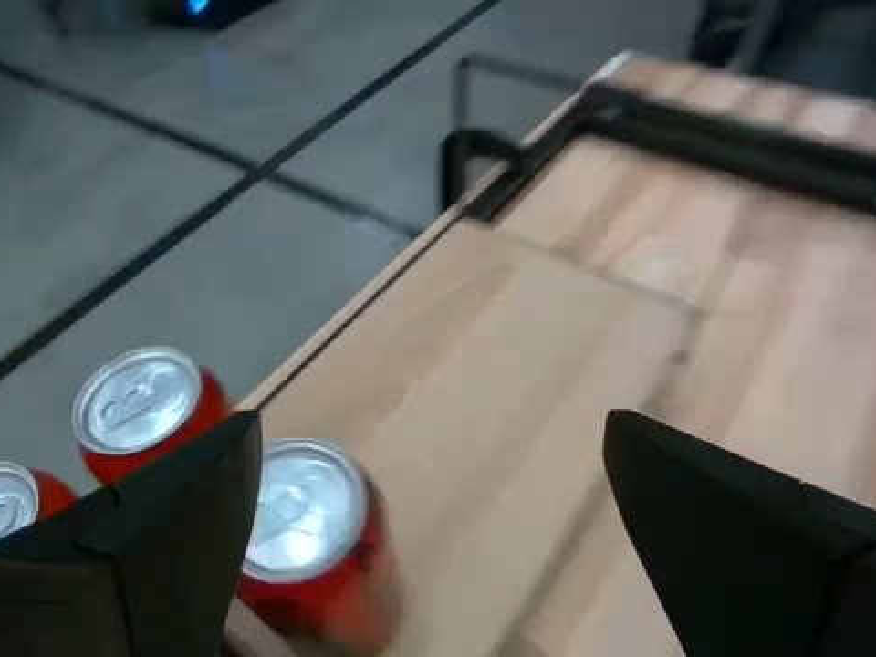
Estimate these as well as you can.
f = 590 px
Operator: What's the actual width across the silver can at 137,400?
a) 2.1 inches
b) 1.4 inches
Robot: a)
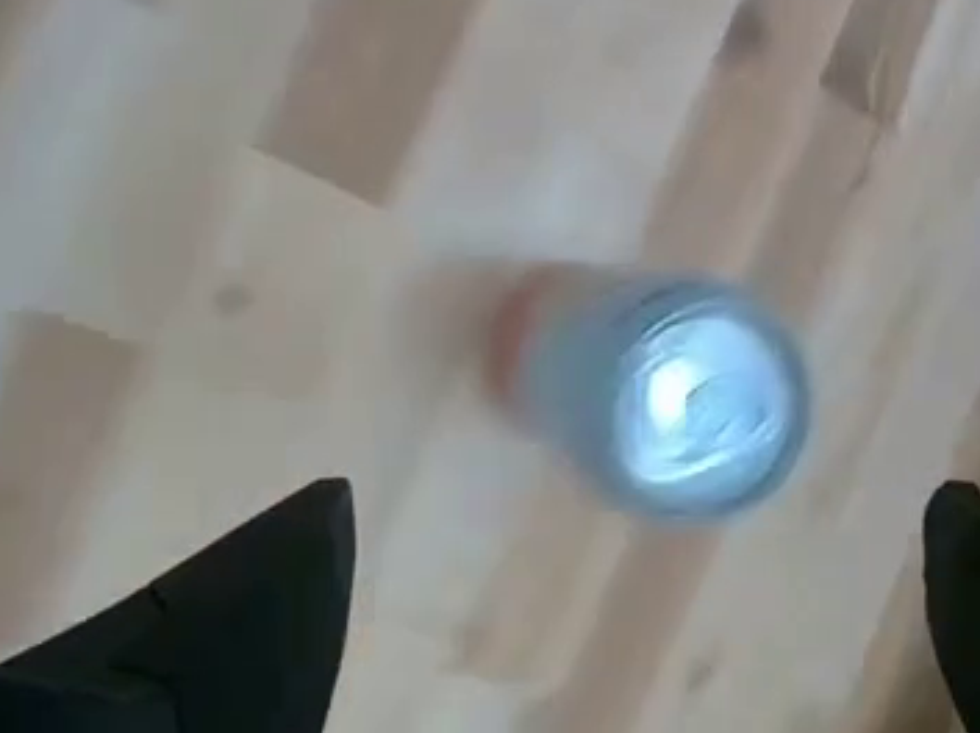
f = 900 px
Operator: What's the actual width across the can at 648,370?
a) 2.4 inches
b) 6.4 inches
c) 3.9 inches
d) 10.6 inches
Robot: a)
